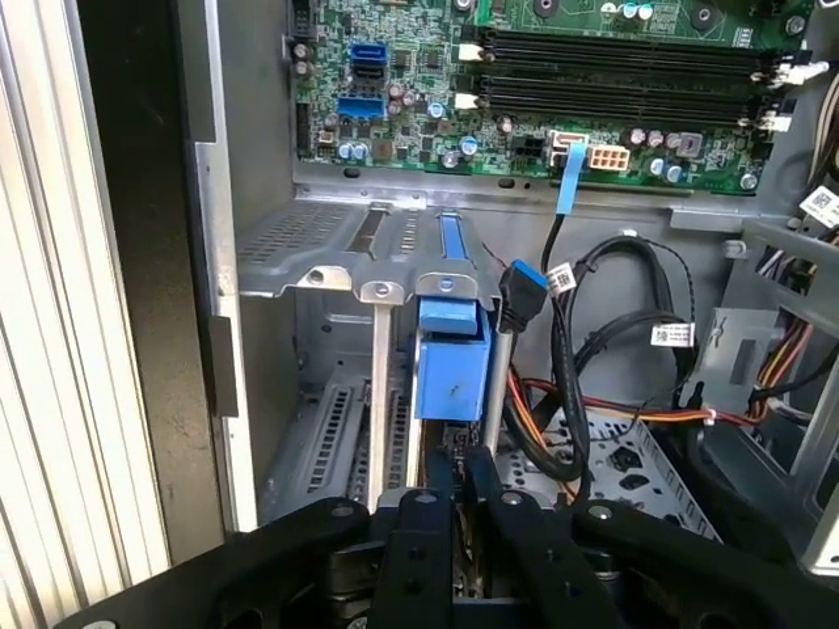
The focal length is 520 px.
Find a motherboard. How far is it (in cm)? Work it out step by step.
Pixel: (671, 91)
Edge pixels: (294, 96), (789, 96)
Apparent span = 789 − 294 = 495 px
Physical span ≈ 24.5 cm
Distance from the camera = focal length × physical span / apparent span = 520 × 24.5 / 495 = 25.7 cm
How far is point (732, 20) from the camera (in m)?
0.25
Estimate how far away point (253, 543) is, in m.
0.10
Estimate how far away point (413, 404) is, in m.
0.17
